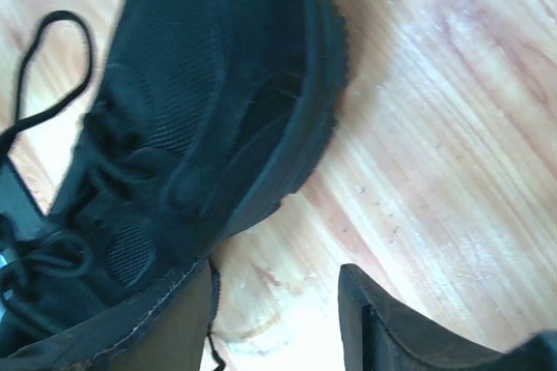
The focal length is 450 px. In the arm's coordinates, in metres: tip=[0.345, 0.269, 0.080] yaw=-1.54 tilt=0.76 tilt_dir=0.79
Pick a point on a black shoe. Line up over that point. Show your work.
Black shoe: at (211, 116)
Going straight down, the gripper lands at: (360, 211)
Error right in the picture ≈ -0.028 m
Error up in the picture ≈ 0.048 m
Picture right, in the arm's axes = (cos(yaw), sin(yaw)) = (cos(-1.54), sin(-1.54)) = (0.031, -1.000)
Picture up, in the arm's axes = (-sin(yaw), cos(yaw)) = (1.000, 0.031)
Move = error right * picture right + error up * picture up = -0.028 * (0.031, -1.000) + 0.048 * (1.000, 0.031) = (0.047, 0.029) m
Goal = tip + move = (0.345, 0.269) + (0.047, 0.029) = (0.392, 0.298) m
Length of the move = sqrt(0.047^2 + 0.029^2) = 0.055 m
Already lined up (within 0.02 m)? 0.055 >= 0.02, so no
